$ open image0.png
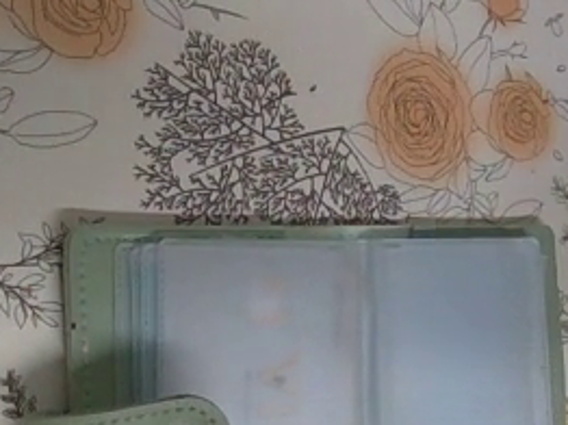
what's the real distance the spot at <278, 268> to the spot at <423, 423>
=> around 0.063 meters
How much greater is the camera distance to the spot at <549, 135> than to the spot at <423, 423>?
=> around 0.050 meters
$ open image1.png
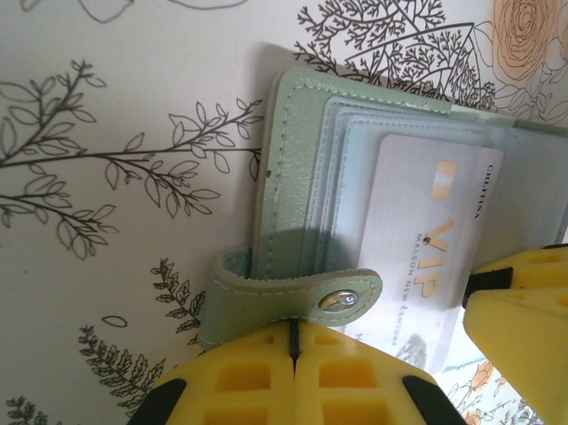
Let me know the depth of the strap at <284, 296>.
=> around 0.077 meters
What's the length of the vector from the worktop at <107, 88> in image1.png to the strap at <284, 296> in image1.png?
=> around 0.054 meters
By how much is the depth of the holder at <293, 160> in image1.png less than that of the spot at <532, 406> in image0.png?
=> 0.176 meters
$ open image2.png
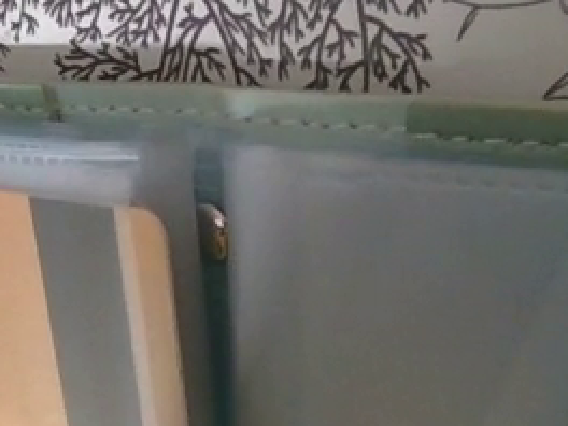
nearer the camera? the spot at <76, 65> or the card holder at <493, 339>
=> the card holder at <493, 339>
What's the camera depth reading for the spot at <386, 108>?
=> around 0.083 meters
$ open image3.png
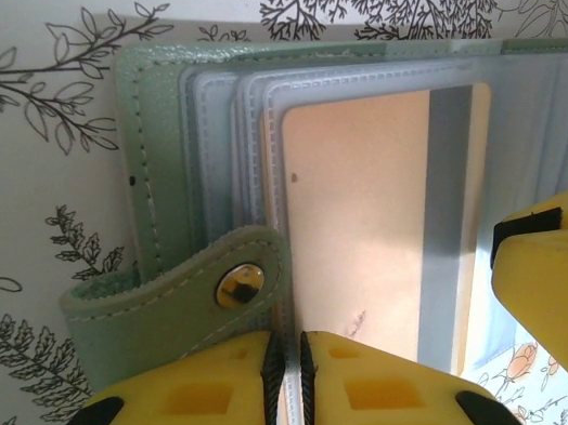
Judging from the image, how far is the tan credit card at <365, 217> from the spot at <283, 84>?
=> around 0.038 meters
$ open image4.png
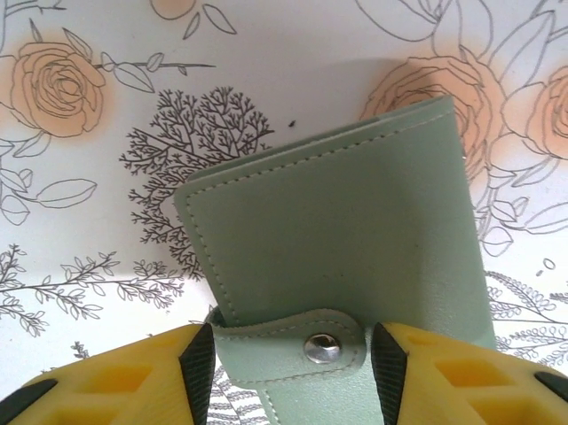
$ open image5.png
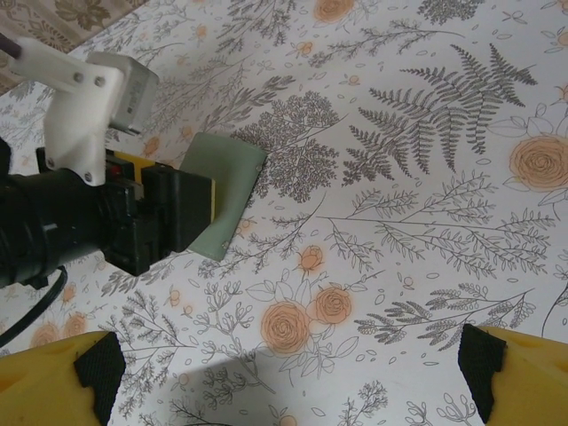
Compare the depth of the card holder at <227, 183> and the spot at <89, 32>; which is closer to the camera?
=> the card holder at <227, 183>
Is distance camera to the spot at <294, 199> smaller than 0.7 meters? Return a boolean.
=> true
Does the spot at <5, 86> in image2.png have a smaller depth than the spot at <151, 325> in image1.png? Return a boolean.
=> false
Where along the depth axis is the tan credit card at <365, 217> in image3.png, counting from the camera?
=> around 0.099 meters
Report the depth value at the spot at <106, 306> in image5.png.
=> around 0.332 meters
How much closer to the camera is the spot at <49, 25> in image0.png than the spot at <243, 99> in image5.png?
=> 0.149 meters
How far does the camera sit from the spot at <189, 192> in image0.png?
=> around 0.212 meters
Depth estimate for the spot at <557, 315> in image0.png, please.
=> around 0.268 meters
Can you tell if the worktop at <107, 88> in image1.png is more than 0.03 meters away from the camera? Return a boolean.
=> true
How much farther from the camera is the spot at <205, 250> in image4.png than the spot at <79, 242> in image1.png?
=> 0.025 meters
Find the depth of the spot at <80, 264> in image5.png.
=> around 0.361 meters
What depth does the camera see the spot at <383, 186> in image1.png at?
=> around 0.091 meters
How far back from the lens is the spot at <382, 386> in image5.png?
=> around 0.229 meters
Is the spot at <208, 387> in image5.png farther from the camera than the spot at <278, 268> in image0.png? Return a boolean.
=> true
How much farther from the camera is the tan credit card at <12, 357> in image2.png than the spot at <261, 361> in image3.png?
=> 0.024 meters
